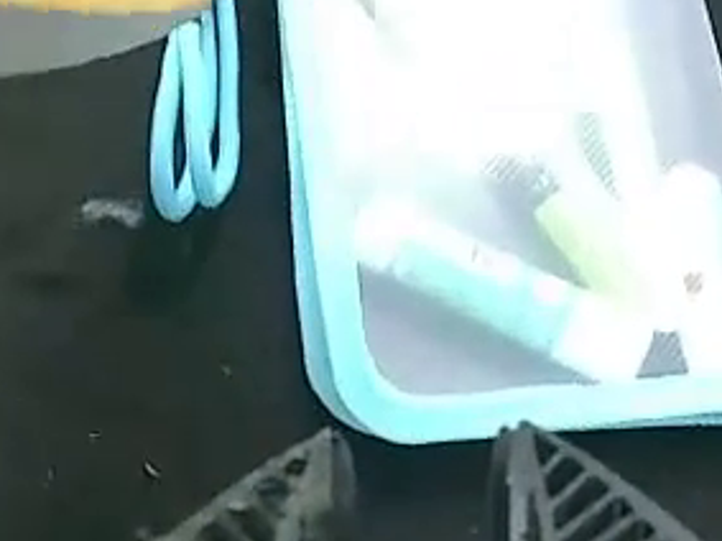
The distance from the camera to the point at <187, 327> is 30.0 cm.
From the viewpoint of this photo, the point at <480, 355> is 31.2 cm away.
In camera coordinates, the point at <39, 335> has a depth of 29.2 cm.
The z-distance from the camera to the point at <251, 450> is 29.0 cm.
